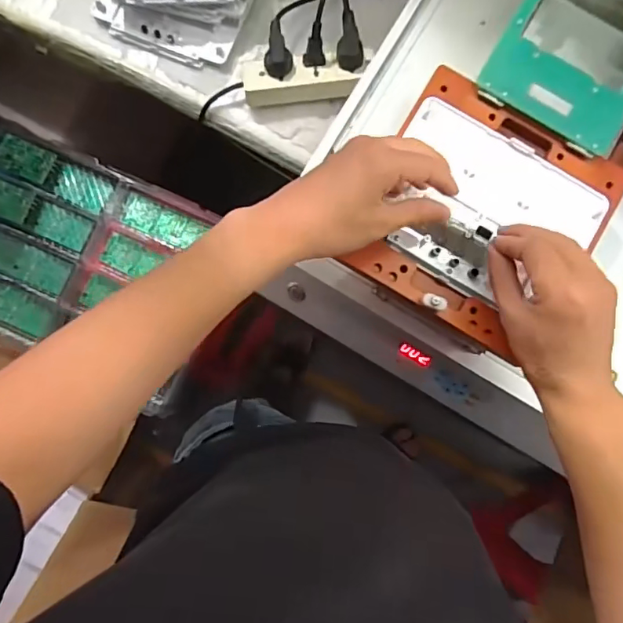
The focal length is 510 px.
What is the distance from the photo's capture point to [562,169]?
1.470ft

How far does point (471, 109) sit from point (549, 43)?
0.136 metres

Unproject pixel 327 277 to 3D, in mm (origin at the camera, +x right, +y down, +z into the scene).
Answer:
(16, -33, 491)

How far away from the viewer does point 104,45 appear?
2.162 feet

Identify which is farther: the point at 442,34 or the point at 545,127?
the point at 442,34

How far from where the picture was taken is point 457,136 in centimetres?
44.5

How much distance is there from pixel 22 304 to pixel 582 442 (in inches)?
35.86

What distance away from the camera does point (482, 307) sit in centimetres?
43.4

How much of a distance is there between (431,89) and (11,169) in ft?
2.586

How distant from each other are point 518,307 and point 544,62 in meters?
0.228

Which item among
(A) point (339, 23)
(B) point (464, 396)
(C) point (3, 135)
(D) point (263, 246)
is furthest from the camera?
(C) point (3, 135)

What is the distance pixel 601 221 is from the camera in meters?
0.437

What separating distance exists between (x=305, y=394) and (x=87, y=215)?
739 millimetres

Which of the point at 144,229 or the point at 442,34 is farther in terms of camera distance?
the point at 144,229

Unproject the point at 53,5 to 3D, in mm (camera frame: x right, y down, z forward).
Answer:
(-339, -403, 662)

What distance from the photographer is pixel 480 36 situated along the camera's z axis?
20.59 inches

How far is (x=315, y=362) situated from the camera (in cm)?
139.7

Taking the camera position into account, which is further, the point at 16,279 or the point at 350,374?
the point at 350,374

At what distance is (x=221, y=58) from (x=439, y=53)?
29.2cm

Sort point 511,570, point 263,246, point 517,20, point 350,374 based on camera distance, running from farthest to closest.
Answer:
point 350,374 > point 511,570 > point 517,20 > point 263,246

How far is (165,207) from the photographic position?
0.940m

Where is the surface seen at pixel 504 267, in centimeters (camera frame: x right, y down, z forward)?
(14.9, -3.4, 38.9)

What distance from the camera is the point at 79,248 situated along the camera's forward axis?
0.924 metres
